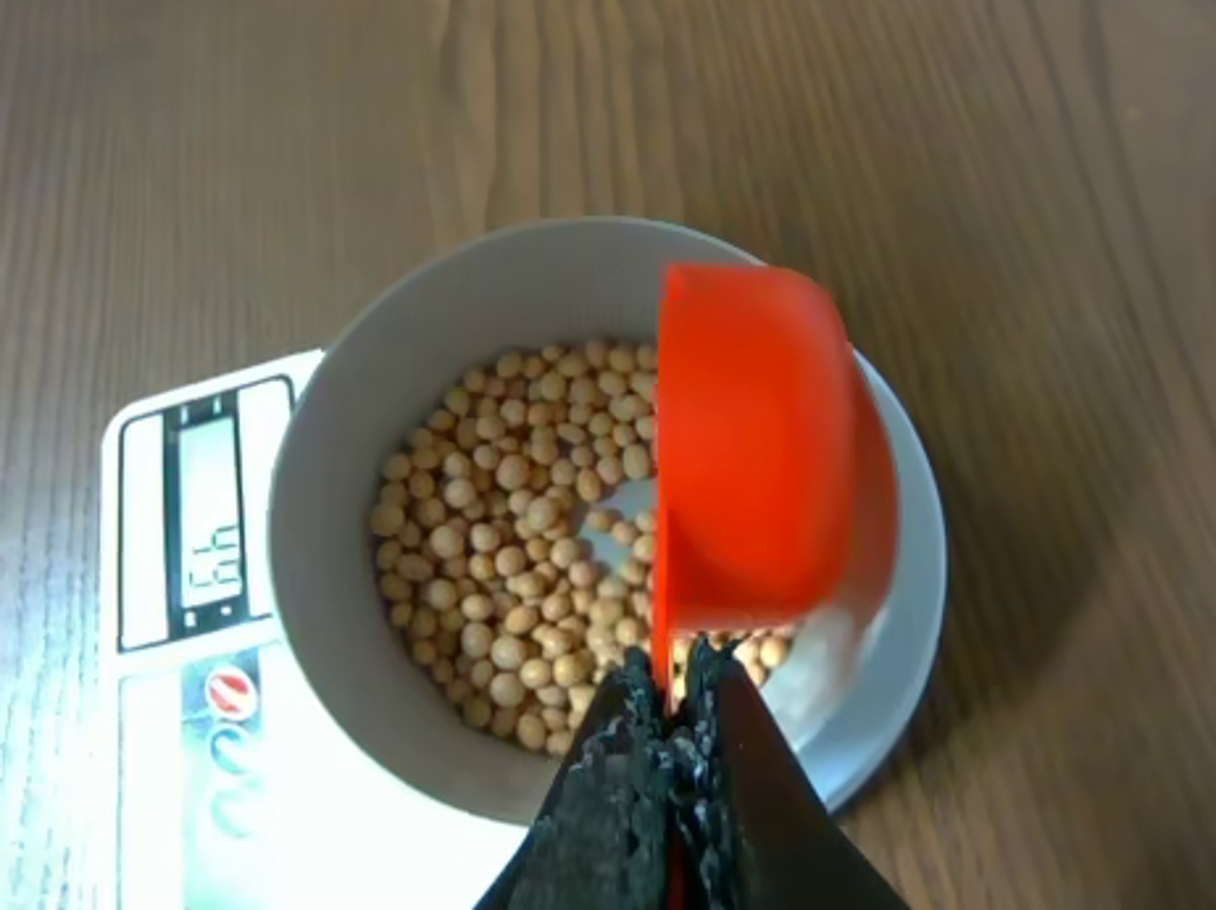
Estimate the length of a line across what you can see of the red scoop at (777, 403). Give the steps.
True size ≈ 5.6 cm
Opposite edges: (775, 625), (779, 268)
Size in the image = √((779 − 775)² + (625 − 268)²) = 357 px
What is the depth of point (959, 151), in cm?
28.1
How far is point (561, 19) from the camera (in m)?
0.308
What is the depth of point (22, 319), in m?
0.278
